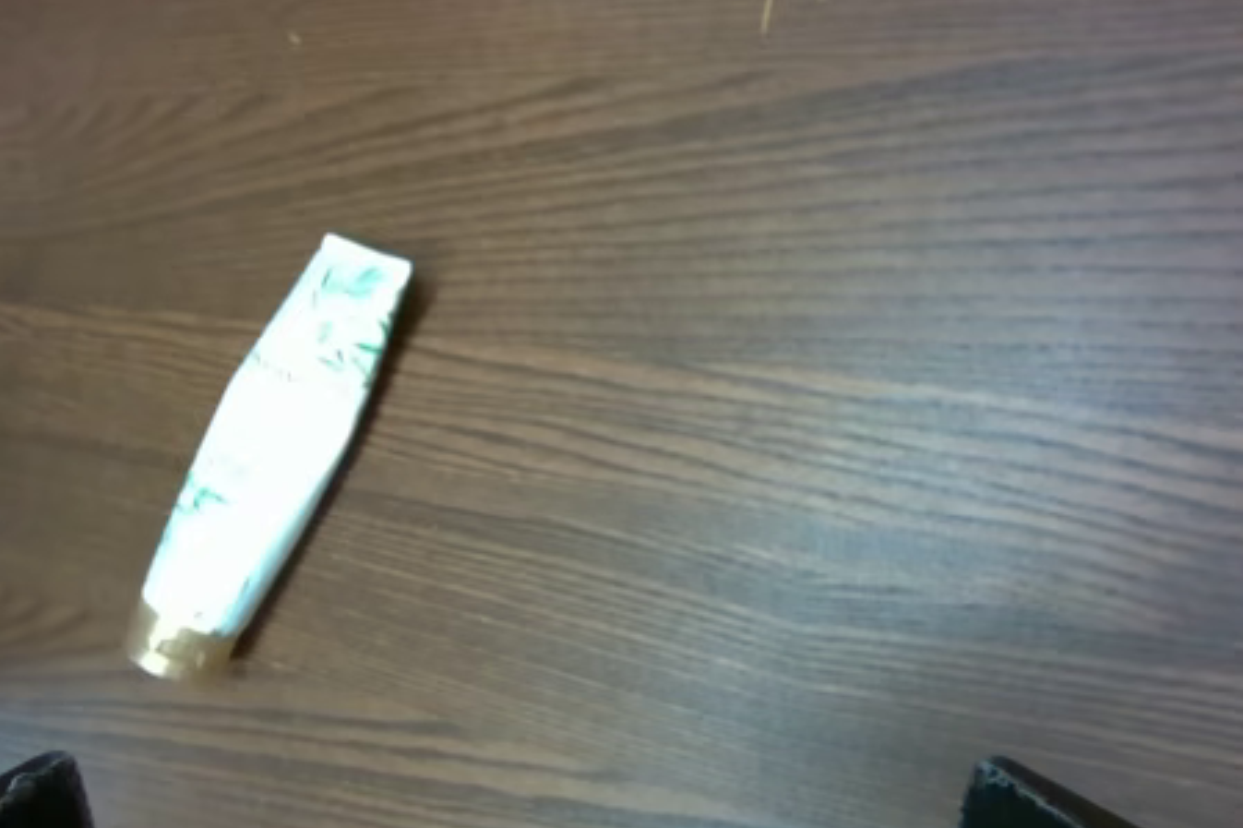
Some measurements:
Tell me how long the tube is, end to end. (in cm) Answer in JSON. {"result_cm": 21.1}
